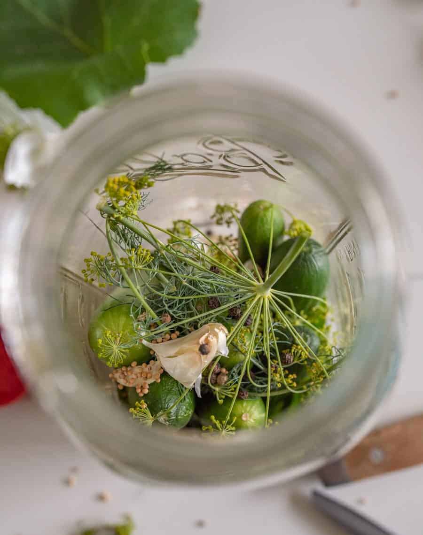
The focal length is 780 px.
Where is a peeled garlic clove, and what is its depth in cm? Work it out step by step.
Pixel: (191, 352)
Opposite edges: (161, 367), (227, 334)
Size in pixels = √((227 − 161)² + (367 − 334)²) = 74 px
Real size ≈ 2.6 cm
Distance = focal length × real size / size in pixels = 780 × 2.6 / 74 = 27.4 cm
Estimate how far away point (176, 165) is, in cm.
30.4
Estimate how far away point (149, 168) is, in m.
0.302
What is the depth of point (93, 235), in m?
0.313
